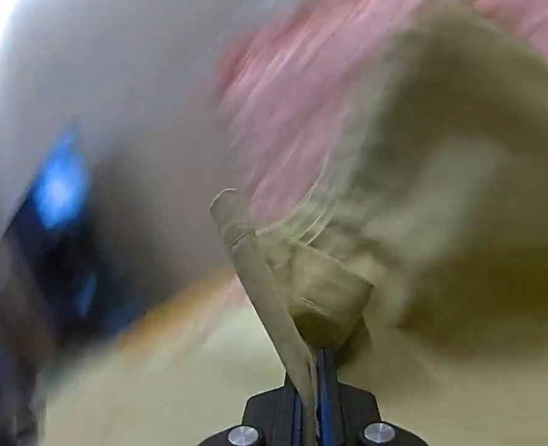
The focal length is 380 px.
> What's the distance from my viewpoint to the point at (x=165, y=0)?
approximately 783 mm
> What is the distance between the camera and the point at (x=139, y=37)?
approximately 871 mm
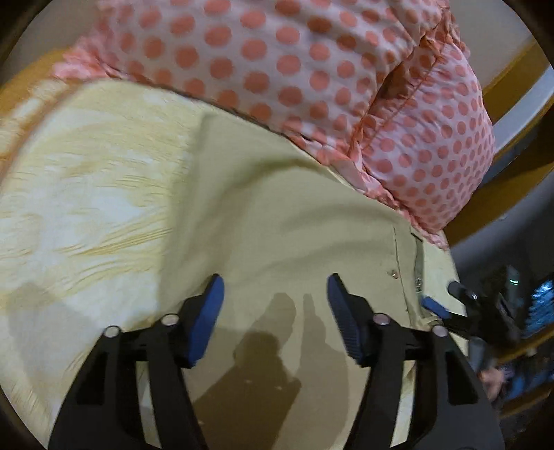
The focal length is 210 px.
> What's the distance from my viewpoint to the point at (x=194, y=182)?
approximately 143 mm
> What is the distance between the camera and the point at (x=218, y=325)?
approximately 107 mm
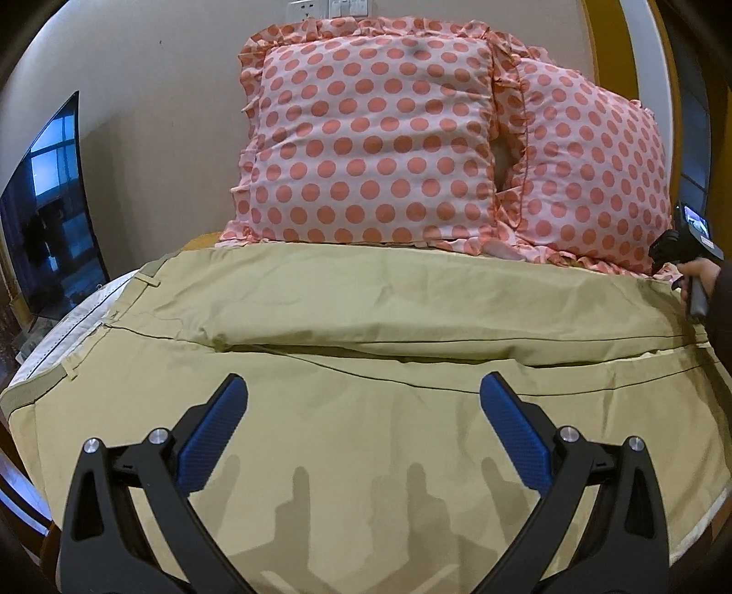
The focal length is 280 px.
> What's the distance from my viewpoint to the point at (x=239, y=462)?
approximately 137 mm
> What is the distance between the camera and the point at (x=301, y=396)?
approximately 184 mm
